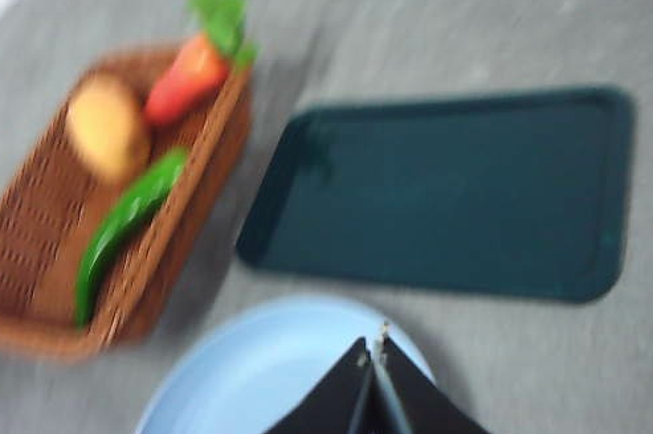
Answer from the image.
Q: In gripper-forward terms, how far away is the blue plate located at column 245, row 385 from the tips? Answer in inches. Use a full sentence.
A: The gripper's remaining advance to be level with the blue plate located at column 245, row 385 is 8.9 inches.
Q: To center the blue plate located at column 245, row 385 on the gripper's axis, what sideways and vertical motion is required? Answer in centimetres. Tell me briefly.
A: The gripper should go 8.4 centimetres left and 16.0 centimetres down.
